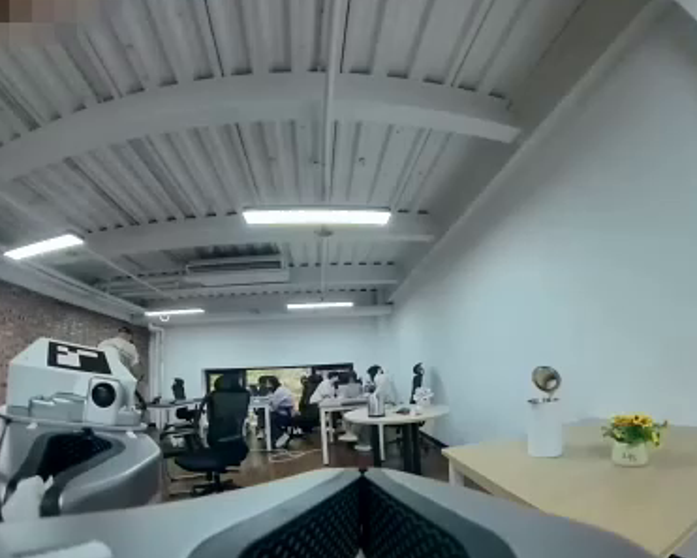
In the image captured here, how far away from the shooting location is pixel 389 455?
3210mm

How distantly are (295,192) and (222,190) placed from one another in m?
0.752

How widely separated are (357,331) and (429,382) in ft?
6.312

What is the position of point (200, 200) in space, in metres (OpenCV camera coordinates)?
(-1.587, -0.888, 2.922)

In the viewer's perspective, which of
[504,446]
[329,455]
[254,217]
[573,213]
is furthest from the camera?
[329,455]

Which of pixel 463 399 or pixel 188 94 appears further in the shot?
pixel 463 399

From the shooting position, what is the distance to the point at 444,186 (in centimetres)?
294.8

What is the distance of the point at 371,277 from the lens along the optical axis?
4.984 metres

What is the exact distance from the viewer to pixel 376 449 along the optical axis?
2730 mm

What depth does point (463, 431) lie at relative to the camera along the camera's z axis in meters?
2.811

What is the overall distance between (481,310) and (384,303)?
2.984 metres

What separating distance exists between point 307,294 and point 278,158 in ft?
10.862

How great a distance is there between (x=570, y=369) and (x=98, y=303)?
6.765 metres

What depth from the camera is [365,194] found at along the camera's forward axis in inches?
120.89

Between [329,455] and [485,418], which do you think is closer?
[485,418]

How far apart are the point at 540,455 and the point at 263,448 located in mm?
4190

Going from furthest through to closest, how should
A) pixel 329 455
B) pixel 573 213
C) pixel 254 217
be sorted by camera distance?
pixel 329 455, pixel 254 217, pixel 573 213

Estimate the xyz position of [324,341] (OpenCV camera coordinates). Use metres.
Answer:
(-0.479, 1.186, 5.363)

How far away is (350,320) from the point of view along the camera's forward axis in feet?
18.071

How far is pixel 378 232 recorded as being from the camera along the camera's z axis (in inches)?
129.73

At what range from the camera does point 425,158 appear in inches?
100.63

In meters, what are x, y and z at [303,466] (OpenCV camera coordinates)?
(-0.579, 2.256, 2.948)

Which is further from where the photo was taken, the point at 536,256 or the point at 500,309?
the point at 500,309
